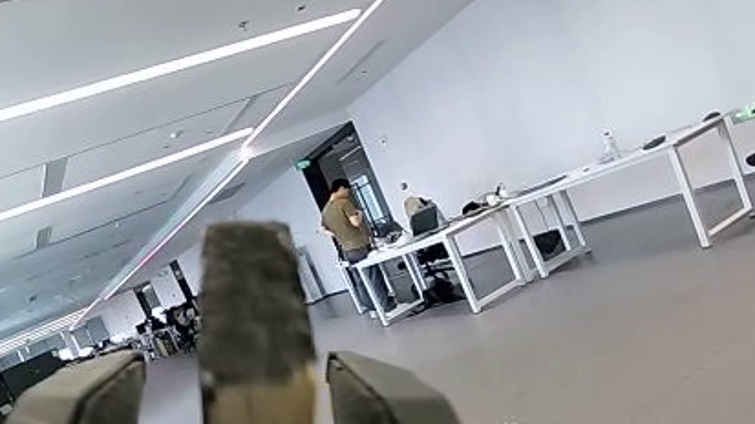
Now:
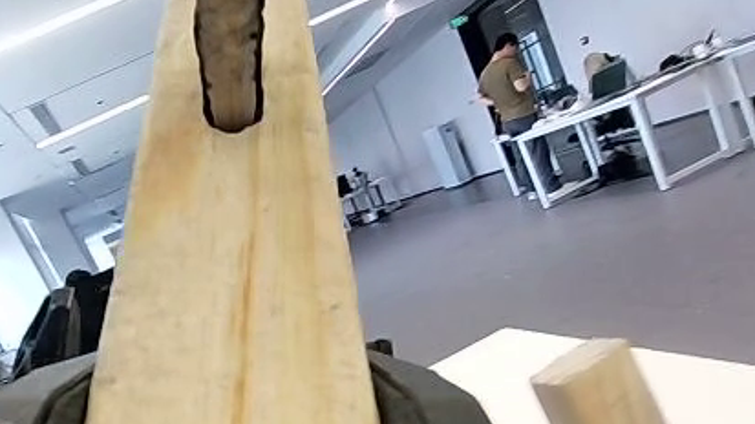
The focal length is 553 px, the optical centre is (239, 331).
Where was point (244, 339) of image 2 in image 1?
out of view
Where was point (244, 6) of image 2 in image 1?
moved
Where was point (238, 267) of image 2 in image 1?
moved
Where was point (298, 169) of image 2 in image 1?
moved
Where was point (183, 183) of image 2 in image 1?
moved
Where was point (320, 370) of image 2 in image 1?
moved
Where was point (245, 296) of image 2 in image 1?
out of view
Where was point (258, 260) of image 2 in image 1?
out of view
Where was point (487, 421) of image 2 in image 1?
on the gripper
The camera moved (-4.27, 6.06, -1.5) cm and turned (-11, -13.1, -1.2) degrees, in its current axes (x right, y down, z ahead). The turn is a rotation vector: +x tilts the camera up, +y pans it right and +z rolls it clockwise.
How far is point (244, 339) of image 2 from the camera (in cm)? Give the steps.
In image 1: out of view, so can't triangulate
Estimated depth: about 7.8 cm
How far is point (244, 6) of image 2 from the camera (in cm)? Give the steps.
In image 1: it moved, so can't triangulate
Estimated depth: about 8.5 cm
